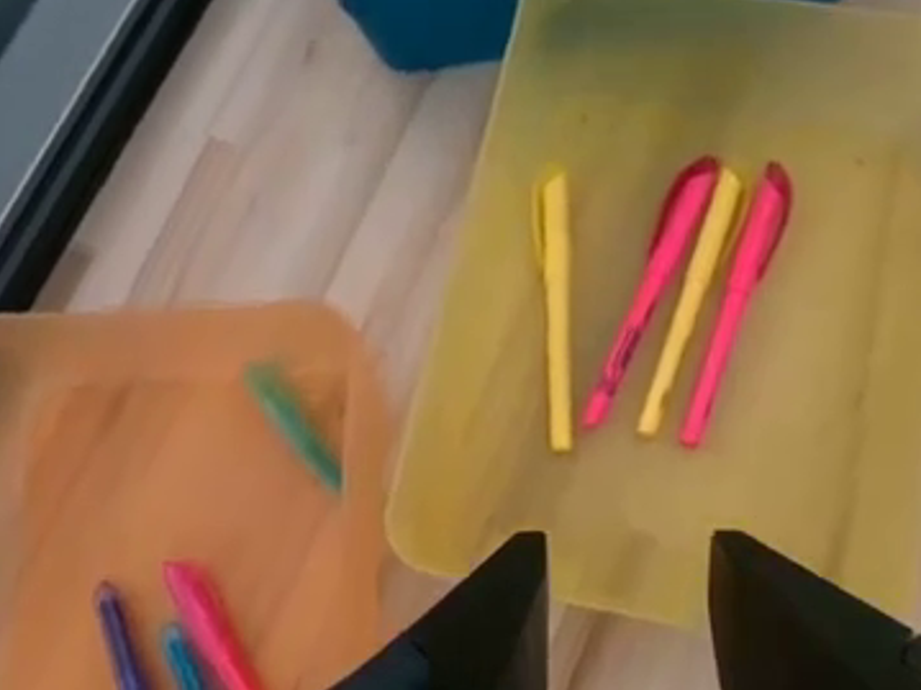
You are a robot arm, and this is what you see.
* **lateral gap from the jaws to the yellow marker at (555, 244):** 0.013 m to the left
* **lateral gap from the jaws to the purple marker at (116, 627):** 0.201 m to the left
* **lateral gap from the jaws to the pink marker at (770, 203):** 0.085 m to the right
* **lateral gap from the jaws to the yellow bin at (663, 75):** 0.040 m to the right
* **TCP approach distance the yellow bin at (663, 75):** 0.342 m
